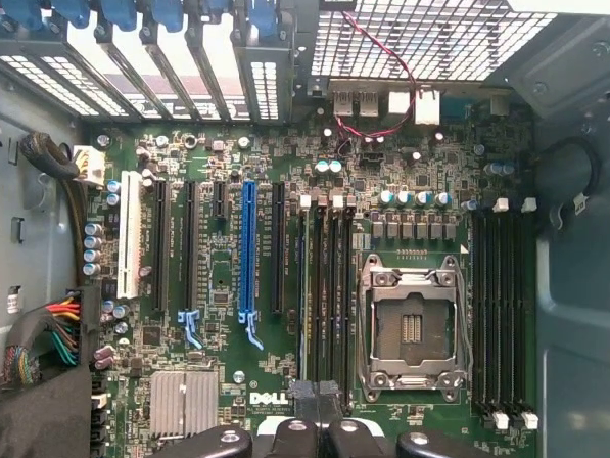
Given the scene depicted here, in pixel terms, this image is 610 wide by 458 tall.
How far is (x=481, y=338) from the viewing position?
0.288 meters

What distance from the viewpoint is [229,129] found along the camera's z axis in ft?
0.962

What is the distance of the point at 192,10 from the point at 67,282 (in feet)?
0.654

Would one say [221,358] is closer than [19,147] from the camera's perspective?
No

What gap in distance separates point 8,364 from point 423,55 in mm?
285

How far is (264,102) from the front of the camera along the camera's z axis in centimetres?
25.1

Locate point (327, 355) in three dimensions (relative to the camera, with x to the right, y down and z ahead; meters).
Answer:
(0.016, 0.089, 0.282)

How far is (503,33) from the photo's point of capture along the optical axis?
209 millimetres

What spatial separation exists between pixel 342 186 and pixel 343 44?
0.331 feet

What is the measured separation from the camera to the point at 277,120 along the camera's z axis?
284mm

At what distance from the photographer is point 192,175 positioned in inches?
11.40

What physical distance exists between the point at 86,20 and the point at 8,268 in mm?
137

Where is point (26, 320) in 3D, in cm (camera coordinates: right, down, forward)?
(-15.5, 5.1, 21.6)

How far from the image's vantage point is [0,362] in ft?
0.677

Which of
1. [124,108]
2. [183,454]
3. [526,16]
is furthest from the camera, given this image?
[124,108]

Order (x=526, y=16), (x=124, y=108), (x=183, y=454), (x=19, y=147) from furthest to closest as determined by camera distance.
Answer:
(x=124, y=108), (x=19, y=147), (x=526, y=16), (x=183, y=454)

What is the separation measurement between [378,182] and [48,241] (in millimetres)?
226

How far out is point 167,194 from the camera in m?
0.281

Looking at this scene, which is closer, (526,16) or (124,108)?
(526,16)

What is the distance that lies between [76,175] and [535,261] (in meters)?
0.321

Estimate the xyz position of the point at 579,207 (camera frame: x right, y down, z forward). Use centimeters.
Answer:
(17.5, -1.4, 25.8)

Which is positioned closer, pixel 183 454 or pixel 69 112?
pixel 183 454

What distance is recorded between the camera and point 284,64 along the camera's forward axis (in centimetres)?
20.0
